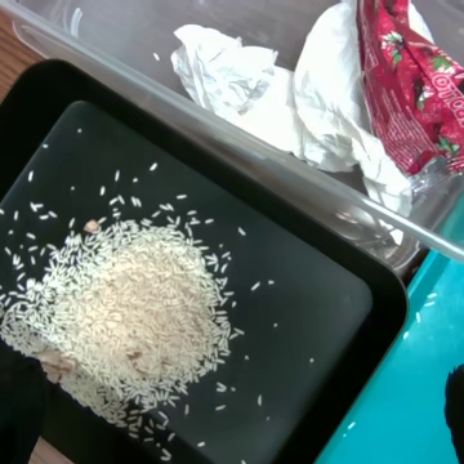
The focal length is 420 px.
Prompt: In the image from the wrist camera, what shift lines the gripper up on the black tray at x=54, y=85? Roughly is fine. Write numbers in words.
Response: Left thirteen centimetres, up four centimetres.

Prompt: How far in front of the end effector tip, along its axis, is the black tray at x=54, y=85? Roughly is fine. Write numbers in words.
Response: Twenty-two centimetres.

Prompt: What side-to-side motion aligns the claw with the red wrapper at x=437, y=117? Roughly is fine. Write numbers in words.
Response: Right ten centimetres.

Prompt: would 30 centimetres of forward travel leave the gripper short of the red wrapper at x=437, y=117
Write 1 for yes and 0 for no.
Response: 0

